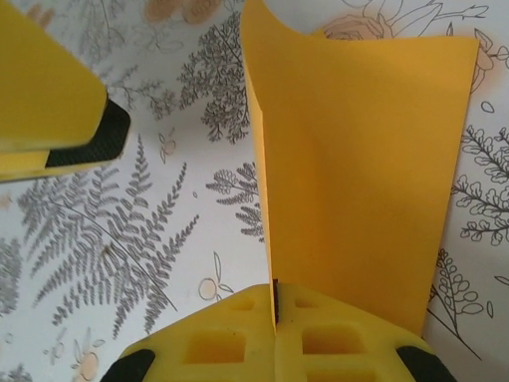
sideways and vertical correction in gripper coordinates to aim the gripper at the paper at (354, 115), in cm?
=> 2.8 cm right; 2.7 cm up.
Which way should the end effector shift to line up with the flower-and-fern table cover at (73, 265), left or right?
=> Left.
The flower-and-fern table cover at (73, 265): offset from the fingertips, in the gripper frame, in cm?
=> 9.9 cm left; 6.0 cm down; 8.4 cm forward.
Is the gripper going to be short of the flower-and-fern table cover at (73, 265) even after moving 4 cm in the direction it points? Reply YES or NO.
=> YES.
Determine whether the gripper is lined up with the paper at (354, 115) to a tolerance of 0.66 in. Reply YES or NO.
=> NO.
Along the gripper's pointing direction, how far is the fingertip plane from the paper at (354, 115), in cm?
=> 5.8 cm.
